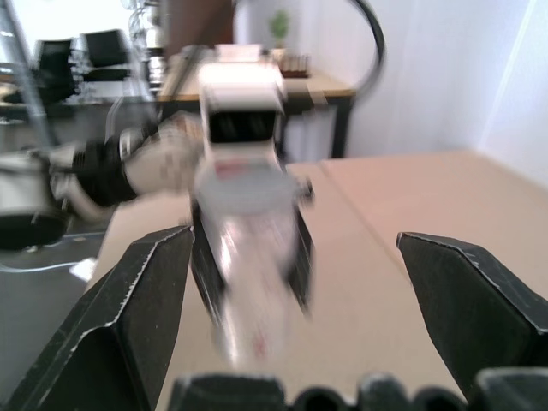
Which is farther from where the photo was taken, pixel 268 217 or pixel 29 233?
pixel 29 233

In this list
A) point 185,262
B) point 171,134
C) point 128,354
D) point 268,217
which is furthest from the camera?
point 171,134

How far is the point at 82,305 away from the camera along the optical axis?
62 millimetres

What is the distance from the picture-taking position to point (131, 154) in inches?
11.08

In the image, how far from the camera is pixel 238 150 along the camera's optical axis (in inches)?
8.23

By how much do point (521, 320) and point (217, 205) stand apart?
0.127 m

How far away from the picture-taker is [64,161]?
0.285m

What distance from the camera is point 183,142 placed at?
0.277m

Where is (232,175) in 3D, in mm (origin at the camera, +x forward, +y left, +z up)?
(189, 20, 16)

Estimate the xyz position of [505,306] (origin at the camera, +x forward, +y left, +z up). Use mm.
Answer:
(64, -45, -19)

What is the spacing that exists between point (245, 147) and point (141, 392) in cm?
16.0

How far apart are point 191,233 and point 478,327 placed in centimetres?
7.8

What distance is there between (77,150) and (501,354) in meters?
0.316

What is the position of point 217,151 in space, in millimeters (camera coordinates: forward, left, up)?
(209, 31, 33)

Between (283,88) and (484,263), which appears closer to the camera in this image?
(484,263)

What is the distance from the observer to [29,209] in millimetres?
286

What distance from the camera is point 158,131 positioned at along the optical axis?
0.902ft

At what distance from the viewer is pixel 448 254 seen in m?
0.081

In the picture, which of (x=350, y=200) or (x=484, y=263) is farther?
(x=350, y=200)

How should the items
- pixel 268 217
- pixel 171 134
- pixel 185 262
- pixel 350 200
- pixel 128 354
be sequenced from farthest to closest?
pixel 350 200 → pixel 171 134 → pixel 268 217 → pixel 185 262 → pixel 128 354

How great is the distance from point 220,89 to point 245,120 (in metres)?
0.023

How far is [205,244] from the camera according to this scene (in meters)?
0.173

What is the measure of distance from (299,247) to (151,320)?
0.361ft
